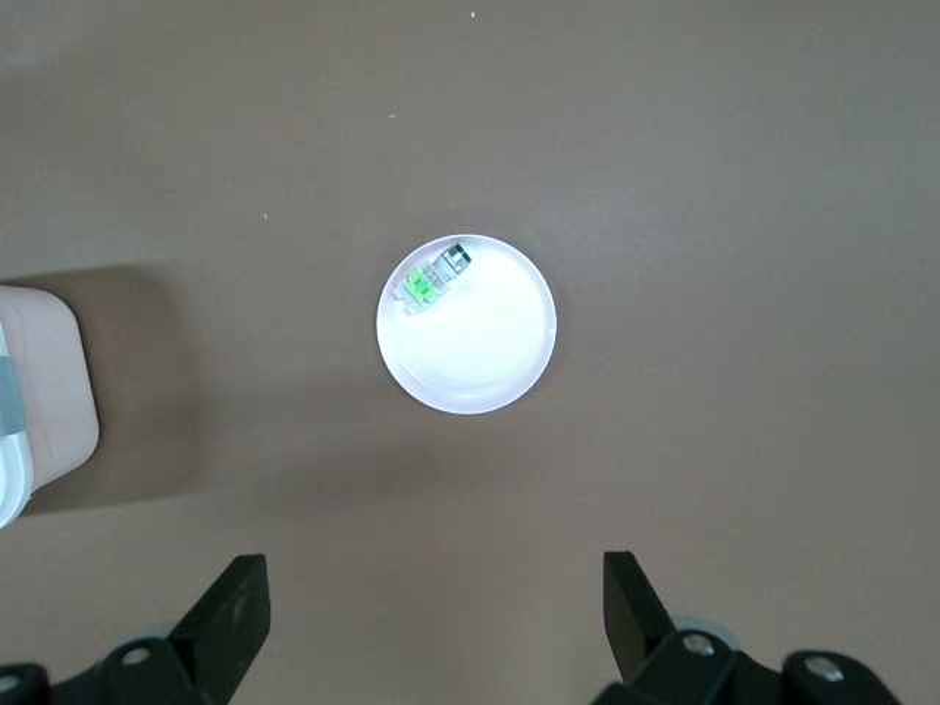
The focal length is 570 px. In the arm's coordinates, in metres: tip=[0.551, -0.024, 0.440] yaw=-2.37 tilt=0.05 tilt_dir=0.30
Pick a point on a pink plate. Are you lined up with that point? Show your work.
Pink plate: at (492, 360)
Going straight down, the gripper lands at: (476, 371)
Error right in the picture: about 0.017 m
Error up in the picture: about 0.012 m
Picture right, in the arm's axes = (cos(yaw), sin(yaw)) = (cos(-2.37), sin(-2.37)) = (-0.717, -0.697)
Picture up, in the arm's axes = (-sin(yaw), cos(yaw)) = (0.697, -0.717)
Move = error right * picture right + error up * picture up = 0.017 * (-0.717, -0.697) + 0.012 * (0.697, -0.717) = (-0.004, -0.020) m
Goal = tip + move = (0.551, -0.024) + (-0.004, -0.020) = (0.547, -0.044) m
Length of the move = sqrt((-0.004)^2 + (-0.020)^2) = 0.02040 m
Lined up (within 0.02 m)? 0.02040 >= 0.02, so no
